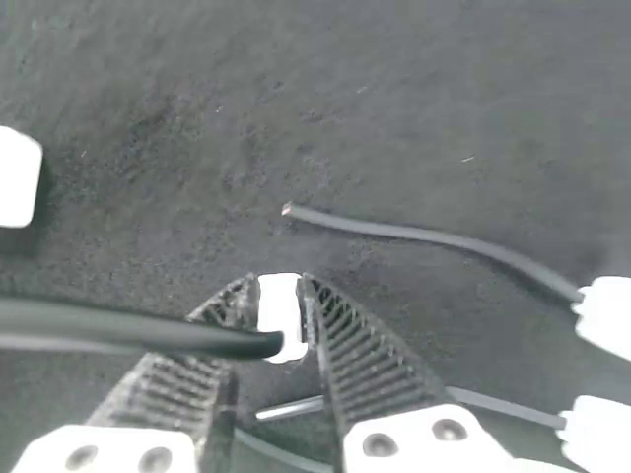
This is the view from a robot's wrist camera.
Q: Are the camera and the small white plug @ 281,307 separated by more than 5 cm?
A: yep
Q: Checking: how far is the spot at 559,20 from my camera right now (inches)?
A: 7.3
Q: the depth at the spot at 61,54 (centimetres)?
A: 15.8
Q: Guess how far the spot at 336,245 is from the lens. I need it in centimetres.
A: 17.1
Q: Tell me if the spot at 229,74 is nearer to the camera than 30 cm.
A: yep
